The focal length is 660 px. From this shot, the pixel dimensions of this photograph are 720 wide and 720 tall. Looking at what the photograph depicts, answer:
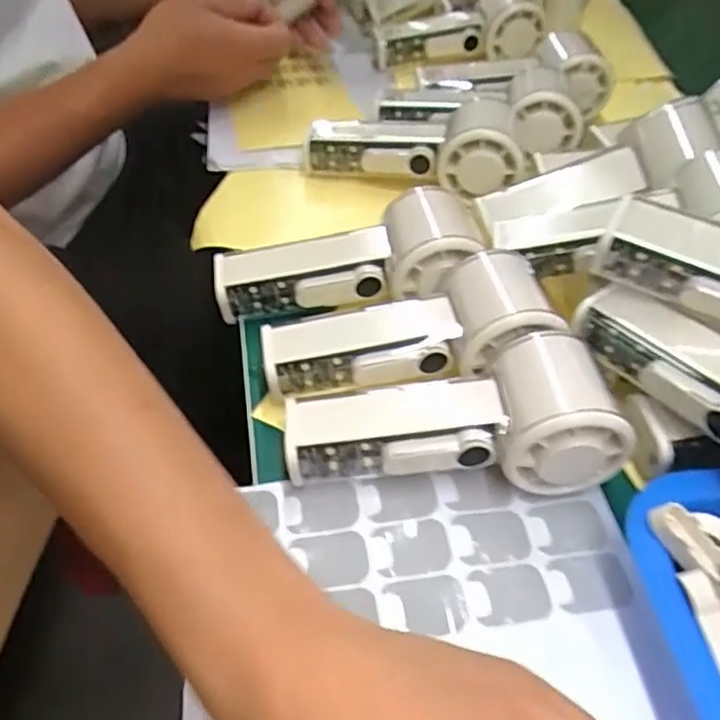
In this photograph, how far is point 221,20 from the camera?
49.7 cm

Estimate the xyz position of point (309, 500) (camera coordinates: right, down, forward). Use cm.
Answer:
(-2.3, 6.6, 30.9)

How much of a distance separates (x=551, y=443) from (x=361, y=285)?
0.468 feet

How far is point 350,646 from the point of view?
191mm

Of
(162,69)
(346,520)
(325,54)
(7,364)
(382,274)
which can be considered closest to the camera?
(7,364)

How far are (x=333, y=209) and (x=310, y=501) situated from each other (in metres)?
0.256

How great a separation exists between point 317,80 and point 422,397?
39.2 centimetres

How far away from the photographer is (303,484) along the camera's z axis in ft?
1.017

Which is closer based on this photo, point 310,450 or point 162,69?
point 310,450

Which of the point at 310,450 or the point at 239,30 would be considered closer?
the point at 310,450

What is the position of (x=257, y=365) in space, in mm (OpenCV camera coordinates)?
(-57, 3, 366)

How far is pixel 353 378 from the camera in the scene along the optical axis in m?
0.336

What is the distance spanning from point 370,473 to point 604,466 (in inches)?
4.18

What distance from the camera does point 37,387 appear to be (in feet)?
0.729

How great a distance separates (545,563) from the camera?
11.46 inches

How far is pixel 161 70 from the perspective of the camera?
454mm

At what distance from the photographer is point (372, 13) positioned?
0.650 meters

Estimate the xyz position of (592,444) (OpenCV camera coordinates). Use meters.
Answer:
(0.098, 0.036, 0.281)

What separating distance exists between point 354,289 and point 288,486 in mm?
121

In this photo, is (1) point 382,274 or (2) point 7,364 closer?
(2) point 7,364

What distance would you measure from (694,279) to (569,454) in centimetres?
10.0

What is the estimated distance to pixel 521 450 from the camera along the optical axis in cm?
28.6

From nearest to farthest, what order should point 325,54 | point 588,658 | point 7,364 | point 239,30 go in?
1. point 7,364
2. point 588,658
3. point 239,30
4. point 325,54
